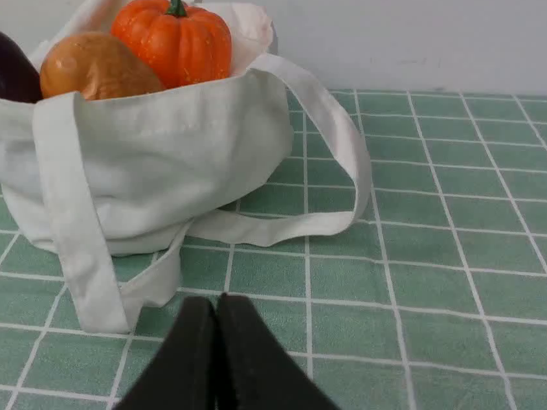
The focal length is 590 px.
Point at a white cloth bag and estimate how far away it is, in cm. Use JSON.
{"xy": [119, 171], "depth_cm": 30.9}
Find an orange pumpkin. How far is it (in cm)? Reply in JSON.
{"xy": [173, 33], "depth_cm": 36.1}
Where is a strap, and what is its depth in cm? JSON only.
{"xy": [223, 226], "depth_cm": 38.9}
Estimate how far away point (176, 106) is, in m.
0.302
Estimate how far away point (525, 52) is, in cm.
54.5
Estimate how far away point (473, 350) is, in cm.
31.1
